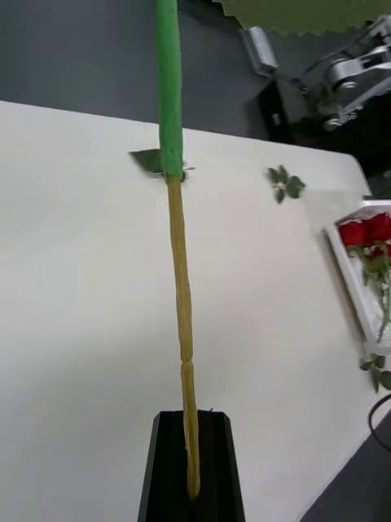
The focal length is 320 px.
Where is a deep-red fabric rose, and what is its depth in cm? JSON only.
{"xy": [353, 232], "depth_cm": 79.4}
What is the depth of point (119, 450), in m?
0.390
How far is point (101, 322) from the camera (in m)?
0.425
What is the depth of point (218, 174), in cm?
65.8
